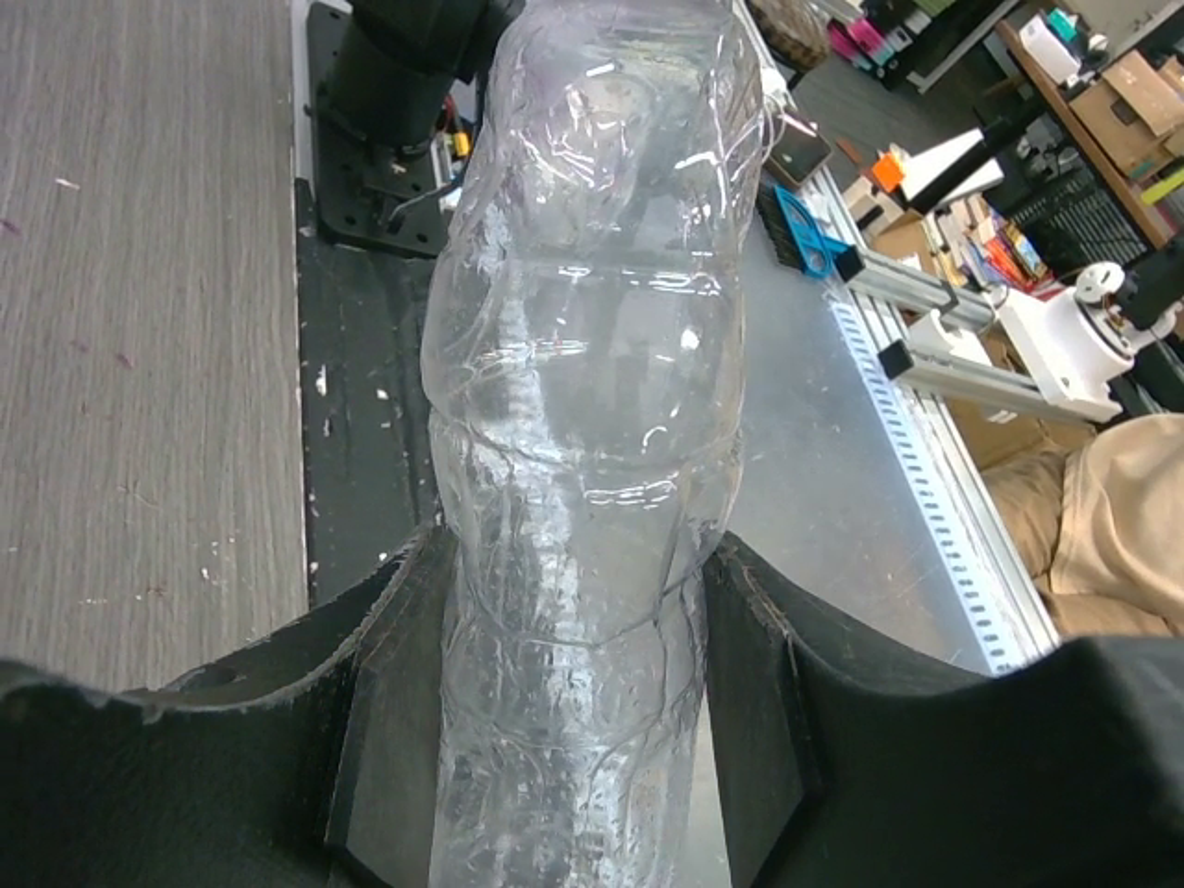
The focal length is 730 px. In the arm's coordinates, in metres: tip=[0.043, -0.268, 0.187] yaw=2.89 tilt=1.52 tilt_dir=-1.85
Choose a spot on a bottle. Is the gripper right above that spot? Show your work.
Bottle: pixel (585, 332)
Where the gripper would land: (577, 536)
Gap right in the picture ~ -0.025 m
Gap up in the picture ~ 0.004 m
Picture right, in the arm's axes = (cos(yaw), sin(yaw)) = (cos(2.89), sin(2.89)) = (-0.969, 0.249)
Picture up, in the arm's axes = (-sin(yaw), cos(yaw)) = (-0.249, -0.969)
Move = gap right * picture right + gap up * picture up = -0.025 * (-0.969, 0.249) + 0.004 * (-0.249, -0.969) = (0.023, -0.010) m
Target = tip + move = (0.043, -0.268) + (0.023, -0.010) = (0.066, -0.278) m
Distance to move = sqrt(0.023**2 + (-0.010)**2) = 0.025 m
Lined up (within 0.02 m)? 0.025 >= 0.02, so no
